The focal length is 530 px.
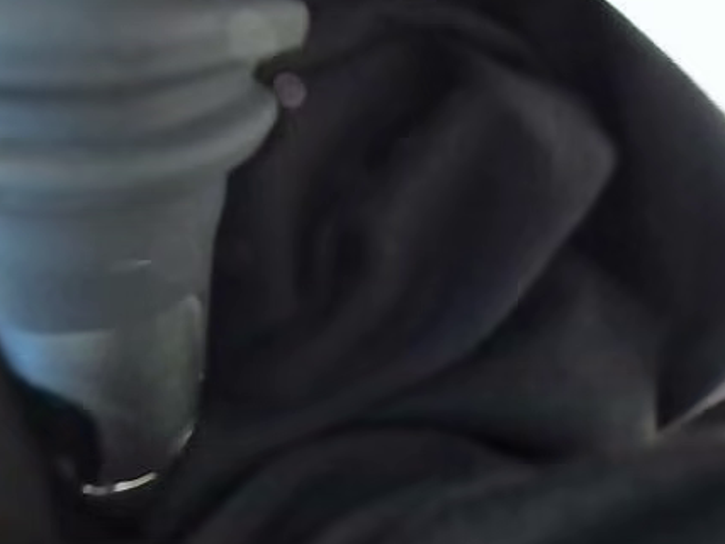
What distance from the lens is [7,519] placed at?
0.061 m

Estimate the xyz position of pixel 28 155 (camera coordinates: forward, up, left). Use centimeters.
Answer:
(4.3, 0.9, 2.6)

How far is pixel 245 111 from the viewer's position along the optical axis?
0.049m

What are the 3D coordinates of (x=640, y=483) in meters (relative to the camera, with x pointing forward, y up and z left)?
(0.055, -0.021, -0.028)

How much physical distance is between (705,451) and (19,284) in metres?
0.070

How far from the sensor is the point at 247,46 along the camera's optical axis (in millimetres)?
45

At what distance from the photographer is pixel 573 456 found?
0.063 metres

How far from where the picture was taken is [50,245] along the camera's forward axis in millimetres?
48

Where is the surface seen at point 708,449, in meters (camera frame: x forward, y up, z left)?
(0.056, -0.019, -0.037)

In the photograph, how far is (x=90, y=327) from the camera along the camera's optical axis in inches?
2.19

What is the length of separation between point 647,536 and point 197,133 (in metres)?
0.057

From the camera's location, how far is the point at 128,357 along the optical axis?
0.058 m

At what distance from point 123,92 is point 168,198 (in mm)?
11

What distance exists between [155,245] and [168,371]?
0.056 feet

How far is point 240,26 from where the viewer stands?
43 millimetres

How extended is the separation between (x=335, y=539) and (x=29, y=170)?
45 mm

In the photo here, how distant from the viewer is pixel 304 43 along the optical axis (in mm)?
76
